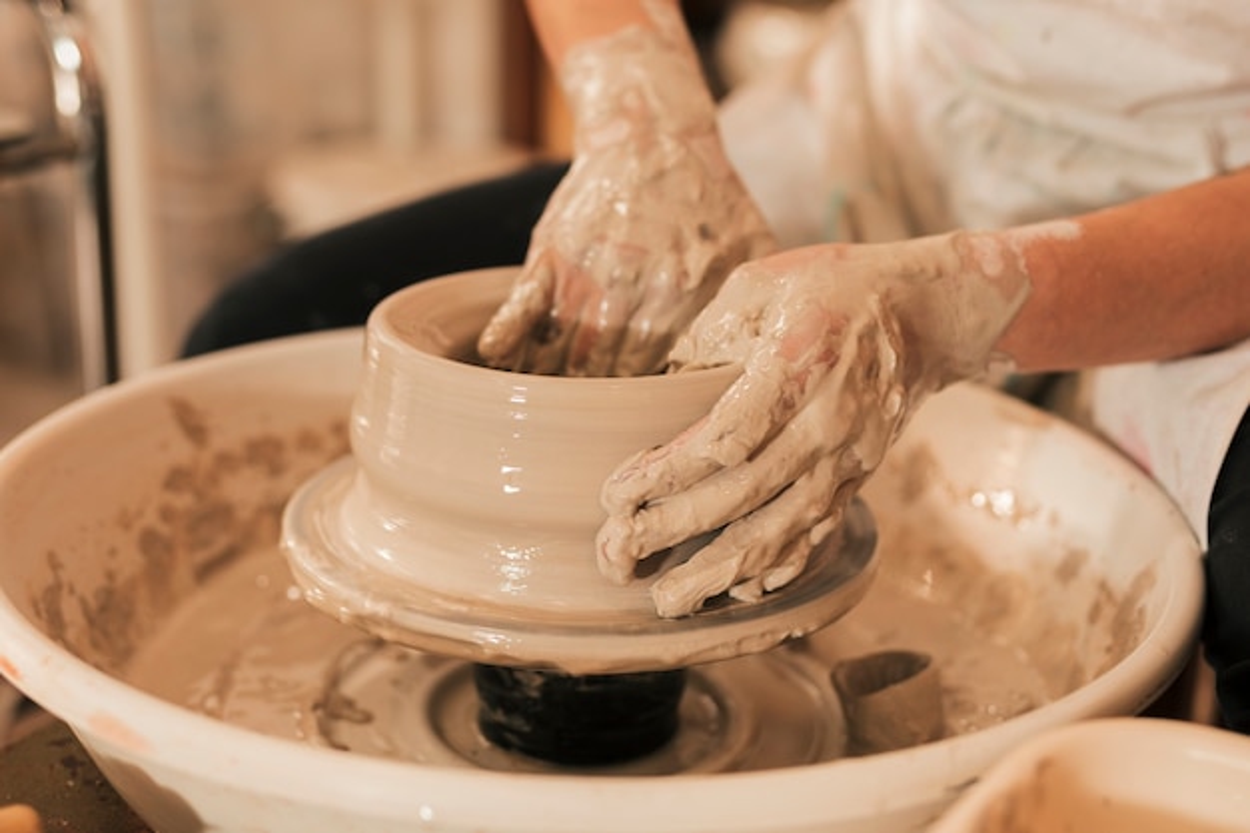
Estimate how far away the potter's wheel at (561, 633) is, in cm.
83.1
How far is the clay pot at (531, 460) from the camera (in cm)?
83.5
